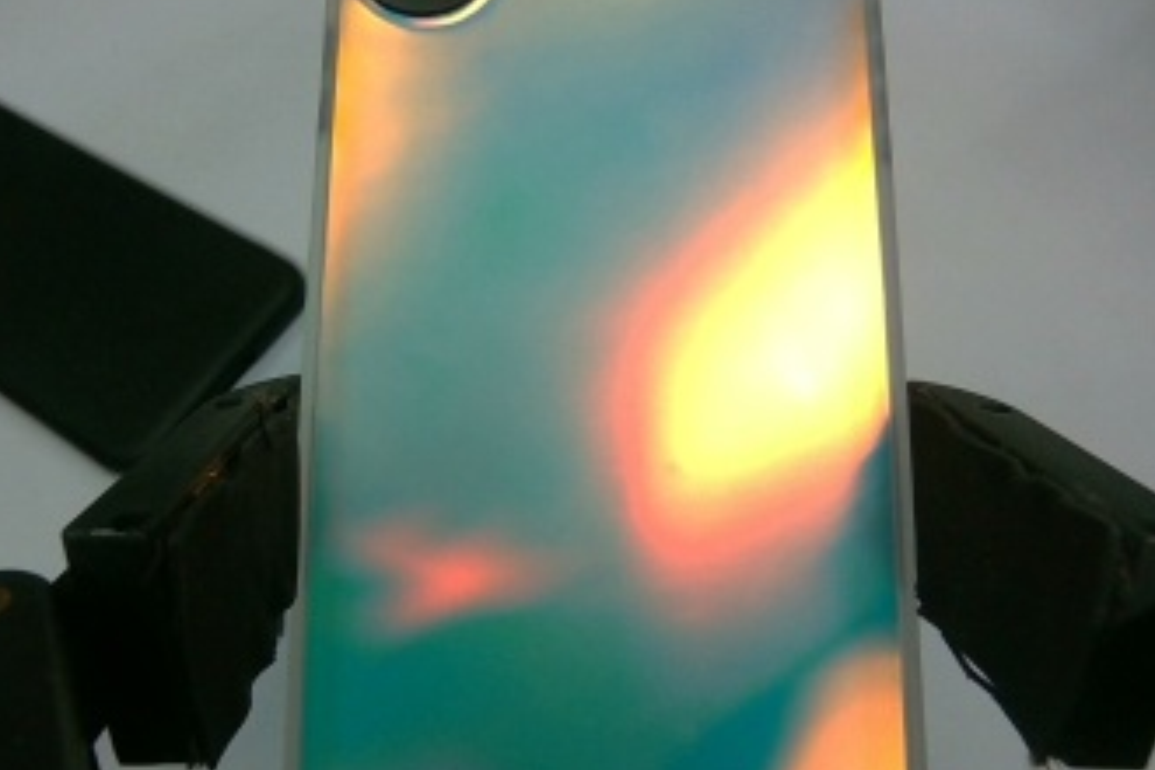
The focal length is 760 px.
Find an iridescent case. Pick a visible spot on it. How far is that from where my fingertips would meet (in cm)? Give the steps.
Where the fingertips would meet: at (593, 450), depth ≈ 11.4 cm
Iridescent case: at (610, 383), depth ≈ 8.1 cm
Forward = object depth - fingertip depth = 8.1 - 11.4 = -3.3 cm
Right of the fingertips ≈ -0.1 cm
Down from the fingertips ≈ -0.9 cm
Straight-line distance = √(forward² + right² + down²) = √((-3.3)² + (-0.1)² + (-0.9)²) = 3.4 cm
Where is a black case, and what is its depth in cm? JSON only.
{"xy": [33, 271], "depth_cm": 22.7}
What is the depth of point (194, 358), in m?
0.211
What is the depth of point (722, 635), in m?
0.080
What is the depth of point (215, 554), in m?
0.070
